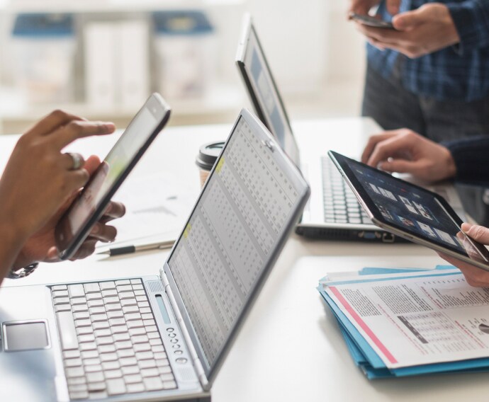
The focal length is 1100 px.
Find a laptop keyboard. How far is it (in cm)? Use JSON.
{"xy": [109, 340], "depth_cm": 127.9}
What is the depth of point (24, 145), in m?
1.271
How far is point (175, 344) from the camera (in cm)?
127.7
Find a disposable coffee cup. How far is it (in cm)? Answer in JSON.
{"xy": [208, 158], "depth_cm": 153.1}
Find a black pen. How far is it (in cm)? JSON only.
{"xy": [137, 248], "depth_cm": 154.1}
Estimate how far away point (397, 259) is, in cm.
153.7
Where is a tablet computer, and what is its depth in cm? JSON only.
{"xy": [110, 175], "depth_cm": 130.6}
